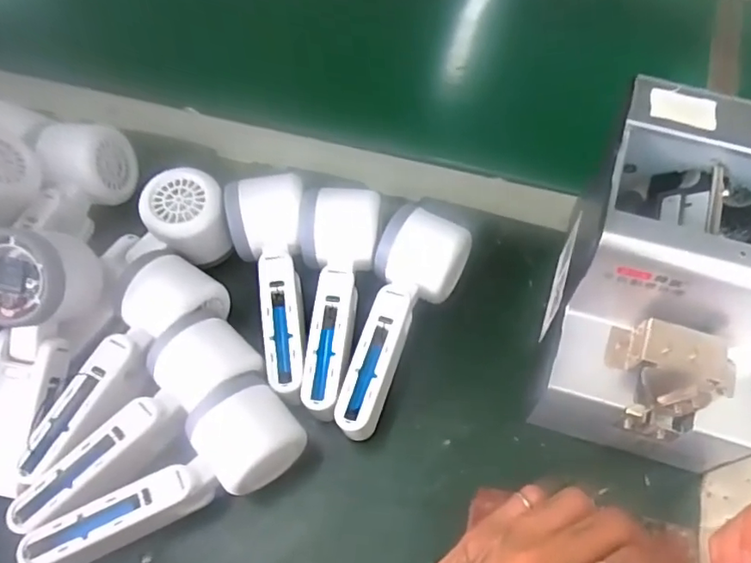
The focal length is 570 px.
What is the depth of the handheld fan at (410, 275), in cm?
38.8
